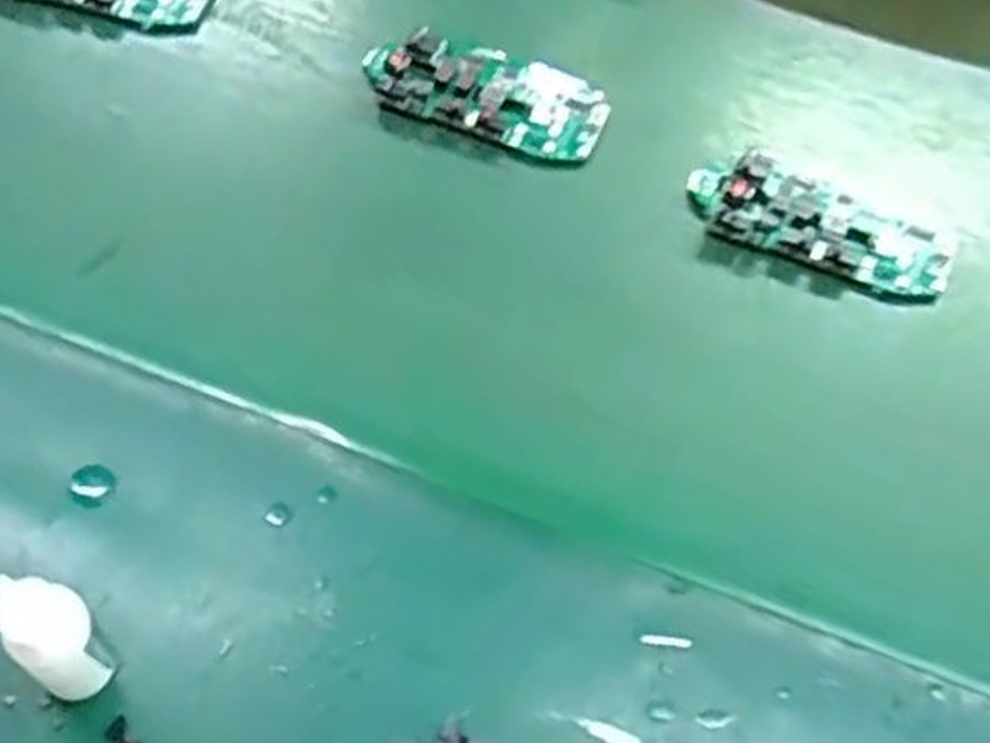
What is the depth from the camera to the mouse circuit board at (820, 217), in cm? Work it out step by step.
Edges: (689, 175), (952, 272)
Real span parallel to the image plane ≈ 10.5 cm
Span in pixels = sqrt((952 - 689)^2 + (272 - 175)^2) = 280 px
Focal length ≈ 1180 px
Depth = focal length * real span / span in pixels = 1180 * 10.5 / 280 = 44.2 cm
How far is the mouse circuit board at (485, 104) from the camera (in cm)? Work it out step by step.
Edges: (366, 54), (601, 136)
Real span parallel to the image plane ≈ 10.0 cm
Span in pixels = sqrt((601 - 366)^2 + (136 - 54)^2) = 249 px
Depth = focal length * real span / span in pixels = 1180 * 10.0 / 249 = 47.4 cm
